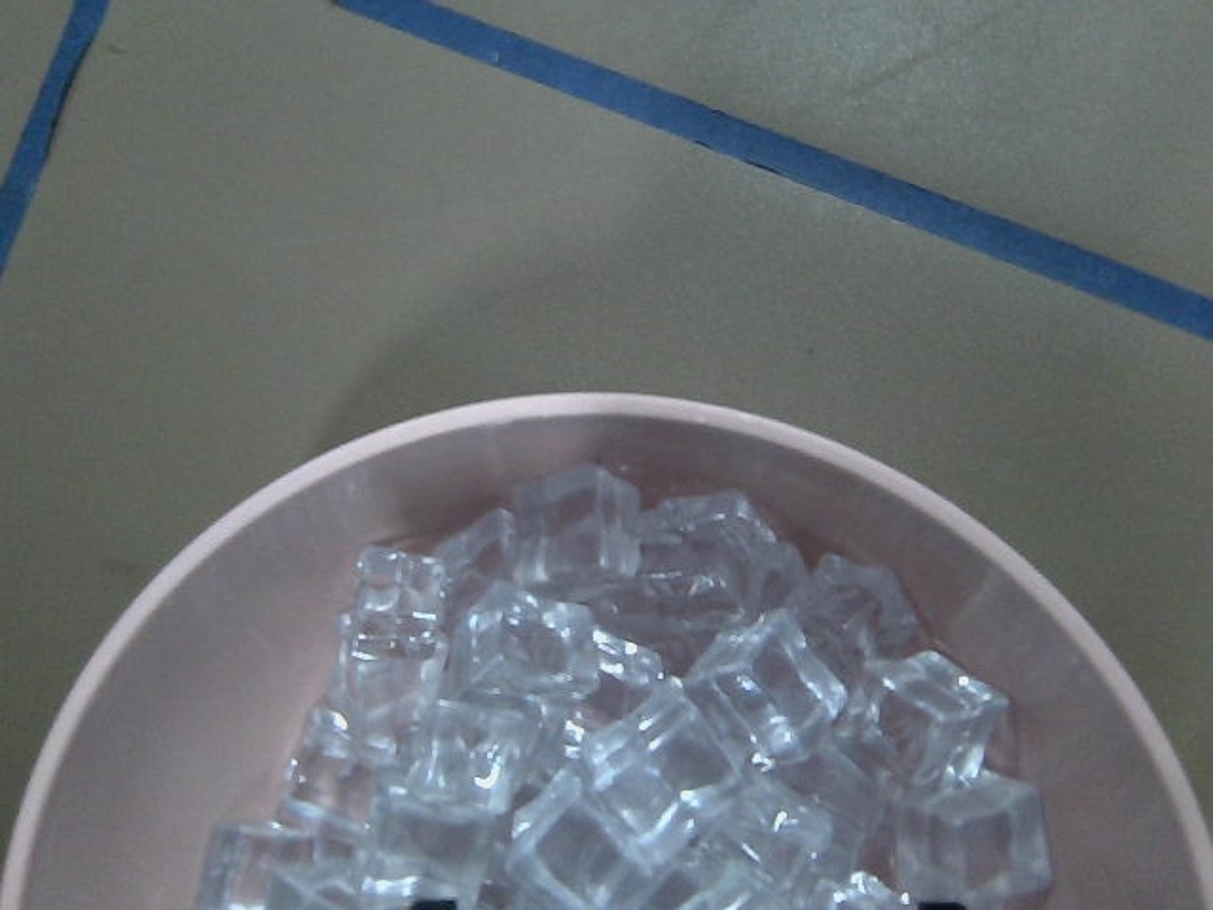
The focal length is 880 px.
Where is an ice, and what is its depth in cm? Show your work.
Position in the image: (971, 838)
Edge pixels: (895, 853), (1043, 832)
Span in the image = sqrt((1043 - 895)^2 + (853 - 832)^2) = 149 px
Physical span ≈ 3.0 cm
Distance from the camera = focal length * physical span / span in the image = 880 * 3.0 / 149 = 17.7 cm
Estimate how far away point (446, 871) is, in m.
0.167
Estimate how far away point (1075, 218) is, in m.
0.228
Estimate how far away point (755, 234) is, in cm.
23.3
